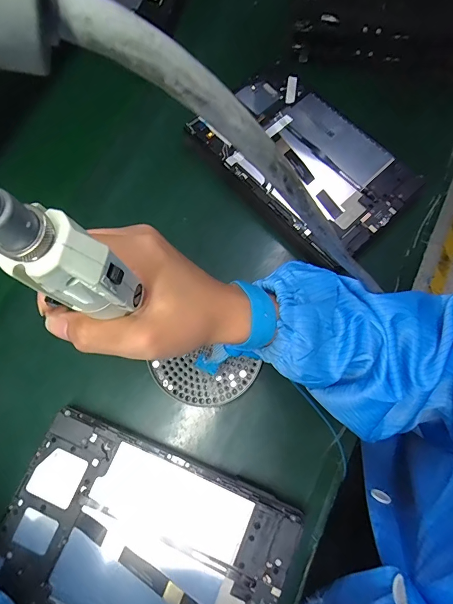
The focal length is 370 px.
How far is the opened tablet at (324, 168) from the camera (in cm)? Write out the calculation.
Opposite edges: (238, 90), (380, 231)
Actual span ≈ 22.6 cm
Apparent span = sqrt((380 - 238)^2 + (231 - 90)^2) = 200 px
Distance = focal length * actual span / apparent span = 370 * 22.6 / 200 = 41.8 cm
